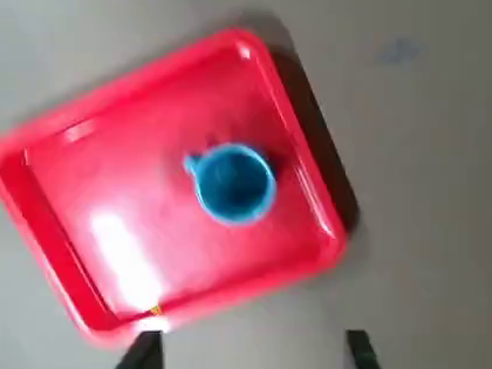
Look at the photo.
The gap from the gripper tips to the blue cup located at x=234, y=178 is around 34.2 centimetres.
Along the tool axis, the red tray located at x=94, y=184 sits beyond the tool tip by 35.9 centimetres.
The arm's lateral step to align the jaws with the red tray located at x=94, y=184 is 20.4 centimetres left.
